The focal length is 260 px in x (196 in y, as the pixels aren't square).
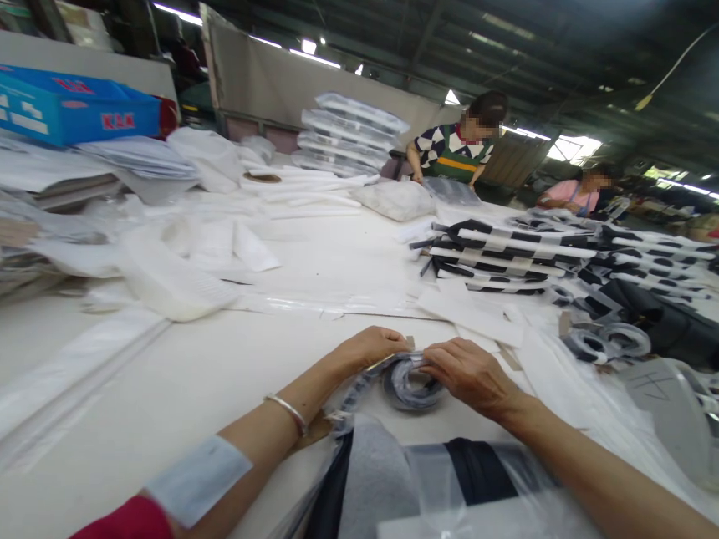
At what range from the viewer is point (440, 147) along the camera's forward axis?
1303 mm

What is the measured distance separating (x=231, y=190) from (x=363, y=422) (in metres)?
0.87

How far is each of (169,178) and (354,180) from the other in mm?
623

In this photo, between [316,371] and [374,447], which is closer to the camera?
[374,447]

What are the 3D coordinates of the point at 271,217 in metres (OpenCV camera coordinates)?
(-0.219, -0.180, 0.715)

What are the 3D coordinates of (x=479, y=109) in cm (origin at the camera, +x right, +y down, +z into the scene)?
(52.7, -92.9, 104.2)

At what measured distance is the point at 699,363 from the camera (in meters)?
0.46

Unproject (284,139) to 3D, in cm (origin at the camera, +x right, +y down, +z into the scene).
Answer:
(-50.9, -121.4, 192.0)

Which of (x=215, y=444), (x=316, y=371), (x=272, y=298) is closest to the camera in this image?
(x=215, y=444)

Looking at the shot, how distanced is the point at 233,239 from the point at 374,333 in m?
0.41

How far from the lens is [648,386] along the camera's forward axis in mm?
390

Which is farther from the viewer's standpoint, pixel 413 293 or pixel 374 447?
pixel 413 293

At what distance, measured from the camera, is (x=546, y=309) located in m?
0.61

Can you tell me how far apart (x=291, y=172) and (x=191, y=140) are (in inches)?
11.52

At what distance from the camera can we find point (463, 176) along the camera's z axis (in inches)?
55.57

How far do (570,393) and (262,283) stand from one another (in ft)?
1.99

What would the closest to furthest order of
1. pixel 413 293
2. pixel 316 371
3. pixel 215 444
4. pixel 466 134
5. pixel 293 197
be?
pixel 215 444 < pixel 316 371 < pixel 413 293 < pixel 293 197 < pixel 466 134

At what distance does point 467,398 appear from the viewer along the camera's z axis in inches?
11.42

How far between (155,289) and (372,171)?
102.0 cm

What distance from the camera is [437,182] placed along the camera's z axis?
1387 millimetres

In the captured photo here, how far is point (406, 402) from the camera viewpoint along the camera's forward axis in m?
0.32

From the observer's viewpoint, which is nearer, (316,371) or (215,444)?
(215,444)

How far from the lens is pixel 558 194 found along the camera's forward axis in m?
1.73
